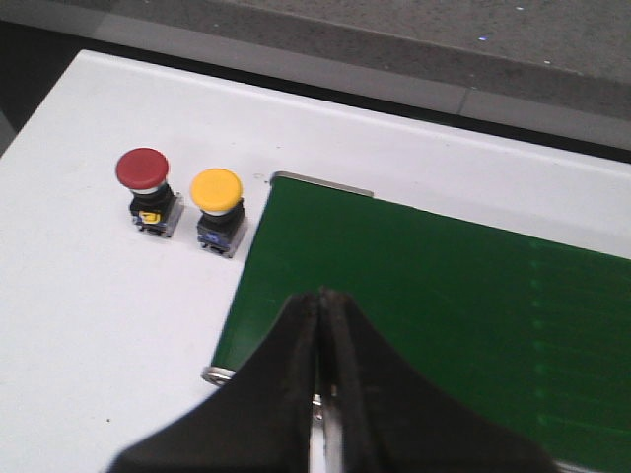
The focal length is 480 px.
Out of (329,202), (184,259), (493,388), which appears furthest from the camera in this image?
(184,259)

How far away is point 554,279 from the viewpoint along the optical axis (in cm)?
34.3

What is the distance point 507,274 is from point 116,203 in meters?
0.327

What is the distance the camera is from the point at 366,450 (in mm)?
62

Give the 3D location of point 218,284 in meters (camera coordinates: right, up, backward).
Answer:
(-0.080, -0.057, -0.395)

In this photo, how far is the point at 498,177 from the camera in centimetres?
47.4

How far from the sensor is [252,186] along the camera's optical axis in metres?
0.450

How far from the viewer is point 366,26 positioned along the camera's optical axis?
437mm

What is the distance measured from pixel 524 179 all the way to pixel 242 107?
0.292 meters

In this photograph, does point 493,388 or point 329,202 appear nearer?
point 493,388

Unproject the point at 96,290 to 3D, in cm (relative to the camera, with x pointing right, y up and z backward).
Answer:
(-17.4, -6.0, -38.4)

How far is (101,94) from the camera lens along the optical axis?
0.501 metres

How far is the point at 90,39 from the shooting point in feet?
1.787

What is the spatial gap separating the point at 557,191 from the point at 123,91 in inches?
17.60

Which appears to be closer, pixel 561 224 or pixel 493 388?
pixel 493 388

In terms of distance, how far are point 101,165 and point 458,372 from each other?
0.356 metres

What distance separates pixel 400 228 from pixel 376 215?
2.1 cm

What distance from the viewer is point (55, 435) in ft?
1.073

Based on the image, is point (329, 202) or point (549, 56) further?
point (549, 56)

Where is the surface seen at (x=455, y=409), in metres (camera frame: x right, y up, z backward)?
(0.020, -0.028, -0.069)

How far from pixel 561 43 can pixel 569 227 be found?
6.59 inches

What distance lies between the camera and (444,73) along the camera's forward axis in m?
0.456

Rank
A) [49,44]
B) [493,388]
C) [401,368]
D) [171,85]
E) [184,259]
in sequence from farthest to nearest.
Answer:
[49,44] > [171,85] > [184,259] > [493,388] > [401,368]
